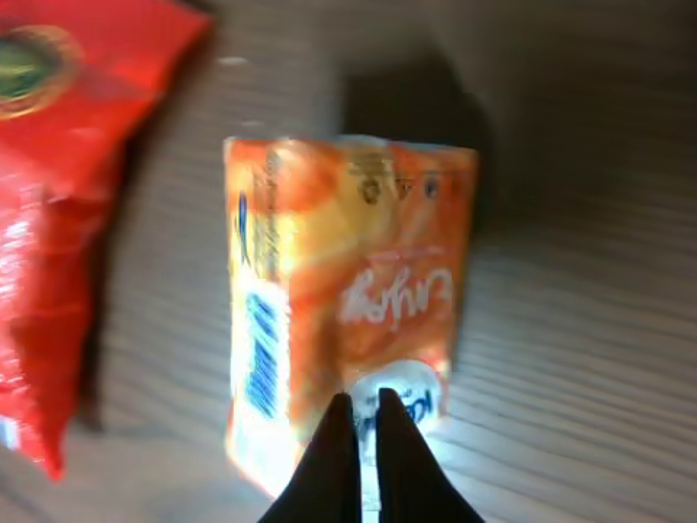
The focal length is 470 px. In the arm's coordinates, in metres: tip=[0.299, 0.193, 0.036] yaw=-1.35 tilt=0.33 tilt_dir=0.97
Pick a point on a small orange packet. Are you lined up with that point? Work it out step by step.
Small orange packet: at (352, 276)
Where the gripper would land: (392, 347)
Gap right in the image ~ -0.001 m
Gap up in the image ~ 0.031 m
Image right, in the arm's axes = (cos(yaw), sin(yaw)) = (cos(-1.35), sin(-1.35)) = (0.219, -0.976)
Image up, in the arm's axes = (-sin(yaw), cos(yaw)) = (0.976, 0.219)
Move = gap right * image right + gap up * image up = -0.001 * (0.219, -0.976) + 0.031 * (0.976, 0.219) = (0.030, 0.008) m
Goal = tip + move = (0.299, 0.193) + (0.030, 0.008) = (0.329, 0.201) m
Length of the move = sqrt(0.030**2 + 0.008**2) = 0.031 m
Lined up (within 0.02 m)? 0.031 >= 0.02, so no
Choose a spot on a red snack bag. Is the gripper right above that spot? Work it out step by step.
Red snack bag: at (25, 189)
Where the gripper would land: (392, 347)
Gap right in the image ~ -0.088 m
Gap up in the image ~ 0.047 m
Image right, in the arm's axes = (cos(yaw), sin(yaw)) = (cos(-1.35), sin(-1.35)) = (0.219, -0.976)
Image up, in the arm's axes = (-sin(yaw), cos(yaw)) = (0.976, 0.219)
Move = gap right * image right + gap up * image up = -0.088 * (0.219, -0.976) + 0.047 * (0.976, 0.219) = (0.027, 0.096) m
Goal = tip + move = (0.299, 0.193) + (0.027, 0.096) = (0.326, 0.289) m
Length of the move = sqrt(0.027**2 + 0.096**2) = 0.100 m
Lined up (within 0.02 m)? 0.100 >= 0.02, so no
